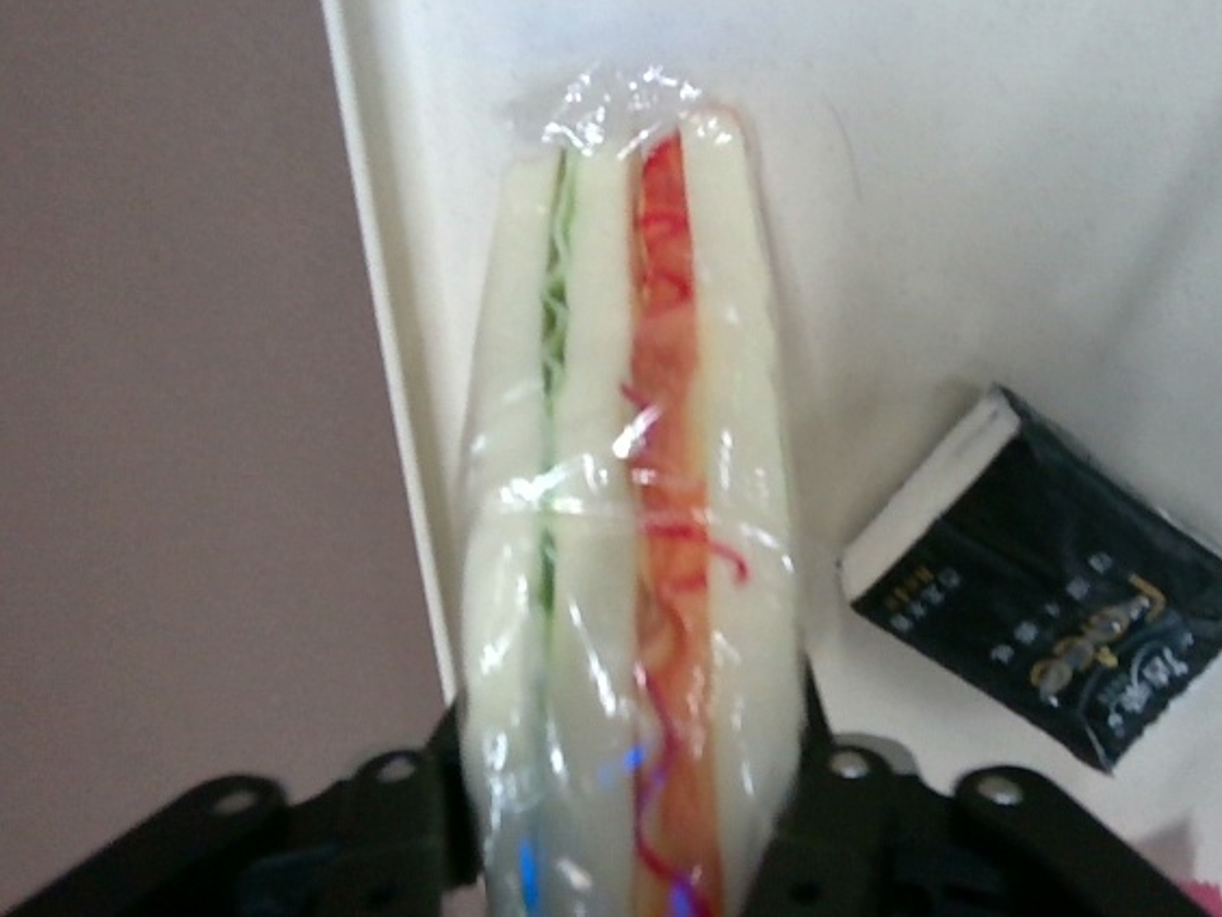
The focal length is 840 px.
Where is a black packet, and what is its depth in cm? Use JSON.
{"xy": [1056, 582], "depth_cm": 16.1}
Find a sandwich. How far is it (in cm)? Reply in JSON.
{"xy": [629, 527], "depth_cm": 12.0}
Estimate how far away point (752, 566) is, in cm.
11.6
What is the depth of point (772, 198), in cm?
16.8
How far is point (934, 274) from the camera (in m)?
0.17
